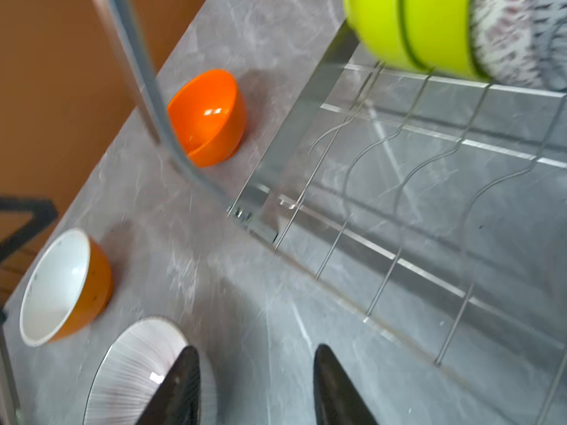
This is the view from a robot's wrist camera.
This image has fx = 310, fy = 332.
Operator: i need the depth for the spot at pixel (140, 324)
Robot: around 248 millimeters
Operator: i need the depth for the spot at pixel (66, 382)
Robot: around 345 millimeters
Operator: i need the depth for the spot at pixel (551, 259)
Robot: around 198 millimeters
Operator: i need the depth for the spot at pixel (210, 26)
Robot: around 503 millimeters
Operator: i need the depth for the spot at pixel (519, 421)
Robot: around 181 millimeters
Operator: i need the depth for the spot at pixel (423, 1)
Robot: around 176 millimeters
